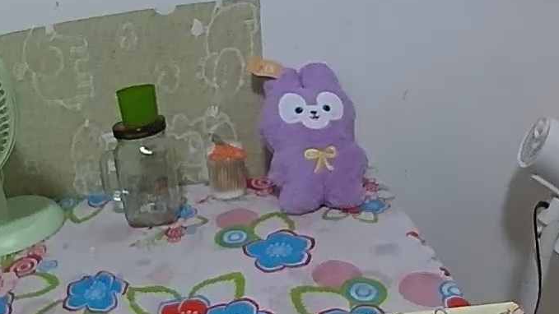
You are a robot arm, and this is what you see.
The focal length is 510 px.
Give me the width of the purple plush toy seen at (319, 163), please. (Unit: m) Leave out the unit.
0.12
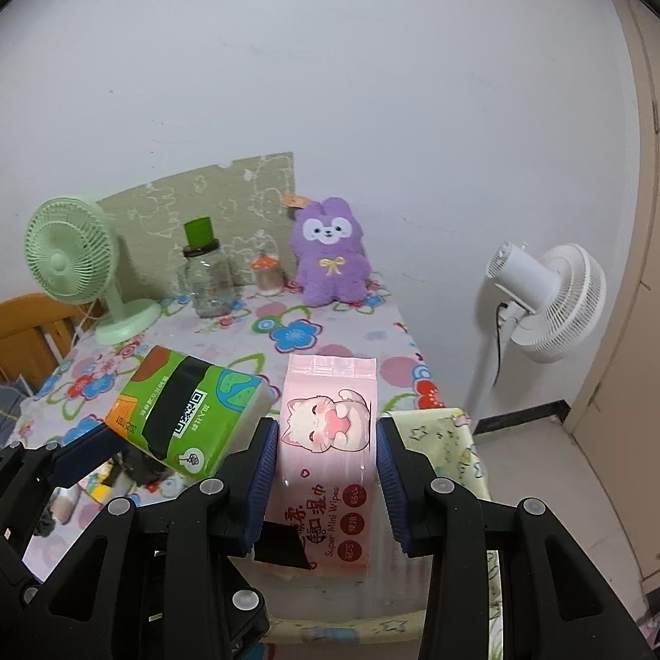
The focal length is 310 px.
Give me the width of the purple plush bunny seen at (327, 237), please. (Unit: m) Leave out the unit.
0.12
